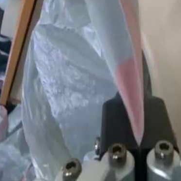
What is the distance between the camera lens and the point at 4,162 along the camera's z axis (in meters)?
0.90

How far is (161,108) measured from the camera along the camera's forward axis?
11.9 centimetres

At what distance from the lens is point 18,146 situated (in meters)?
0.87

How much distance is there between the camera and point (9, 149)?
2.856ft

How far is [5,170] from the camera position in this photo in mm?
890
